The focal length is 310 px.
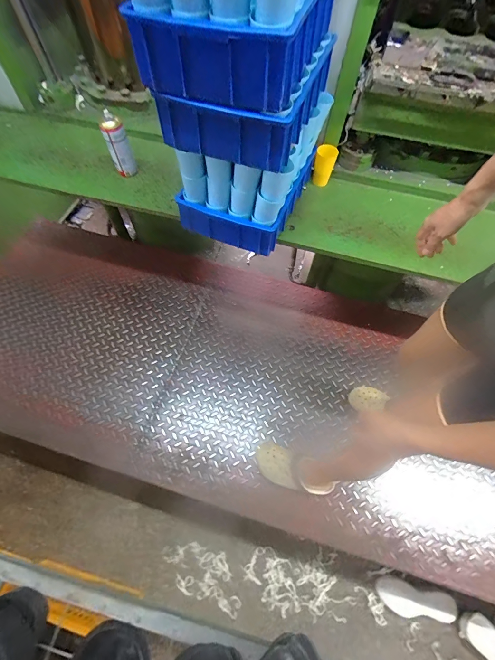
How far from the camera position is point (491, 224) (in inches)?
30.20

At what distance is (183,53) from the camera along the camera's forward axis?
47.4 cm

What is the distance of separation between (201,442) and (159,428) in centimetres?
14.7

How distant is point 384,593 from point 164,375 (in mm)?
1162

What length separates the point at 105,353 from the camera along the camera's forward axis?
3.638 ft

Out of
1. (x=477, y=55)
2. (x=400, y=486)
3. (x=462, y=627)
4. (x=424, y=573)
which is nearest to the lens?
(x=477, y=55)

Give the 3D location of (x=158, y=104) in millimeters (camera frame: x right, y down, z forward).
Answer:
(-163, -417, 563)

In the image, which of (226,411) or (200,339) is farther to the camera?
(200,339)

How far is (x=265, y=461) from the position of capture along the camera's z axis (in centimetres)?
90.3

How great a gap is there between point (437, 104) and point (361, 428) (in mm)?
913

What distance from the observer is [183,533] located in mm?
1235

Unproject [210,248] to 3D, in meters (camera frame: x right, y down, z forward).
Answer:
(-0.202, -0.444, 1.656)

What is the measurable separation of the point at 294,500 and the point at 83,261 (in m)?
1.182

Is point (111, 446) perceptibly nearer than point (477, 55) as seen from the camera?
No

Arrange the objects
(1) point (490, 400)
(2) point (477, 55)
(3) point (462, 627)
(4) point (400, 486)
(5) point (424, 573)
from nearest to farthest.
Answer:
(1) point (490, 400)
(2) point (477, 55)
(5) point (424, 573)
(4) point (400, 486)
(3) point (462, 627)

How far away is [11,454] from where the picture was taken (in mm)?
1274

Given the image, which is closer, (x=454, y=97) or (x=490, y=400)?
(x=490, y=400)

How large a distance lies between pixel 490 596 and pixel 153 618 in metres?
0.888

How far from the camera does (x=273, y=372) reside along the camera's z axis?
1115 mm

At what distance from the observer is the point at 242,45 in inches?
17.78

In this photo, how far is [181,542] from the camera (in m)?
1.220

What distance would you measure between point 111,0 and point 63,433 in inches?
55.24

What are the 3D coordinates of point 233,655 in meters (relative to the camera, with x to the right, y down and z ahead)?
(-0.023, 0.519, 0.487)
